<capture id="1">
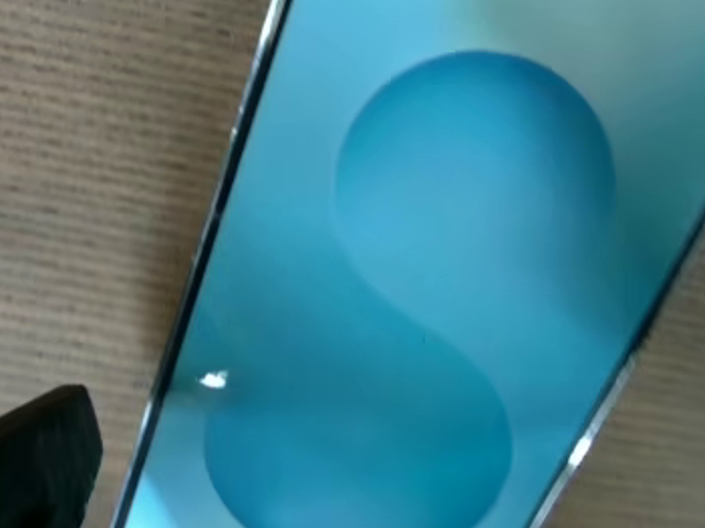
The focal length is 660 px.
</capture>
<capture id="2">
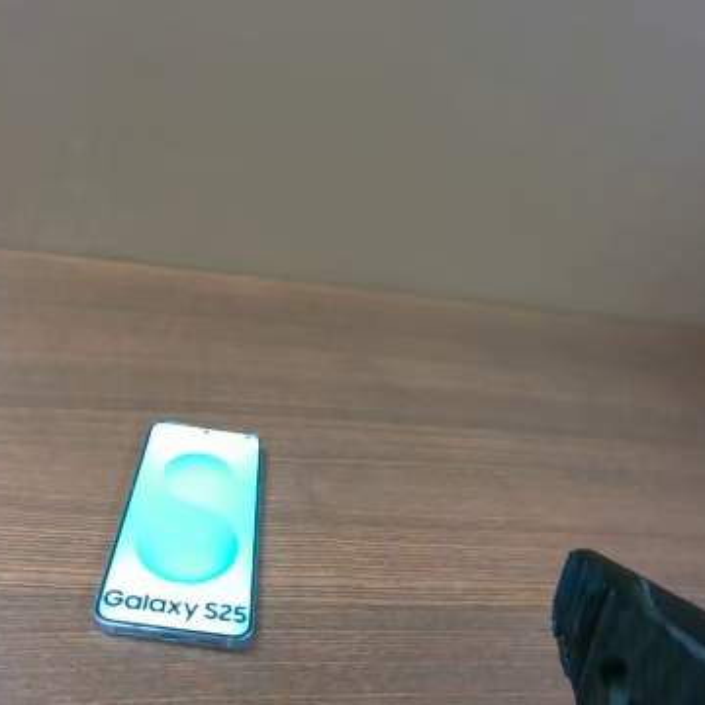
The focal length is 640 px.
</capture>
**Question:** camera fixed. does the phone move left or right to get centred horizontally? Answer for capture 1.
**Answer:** left

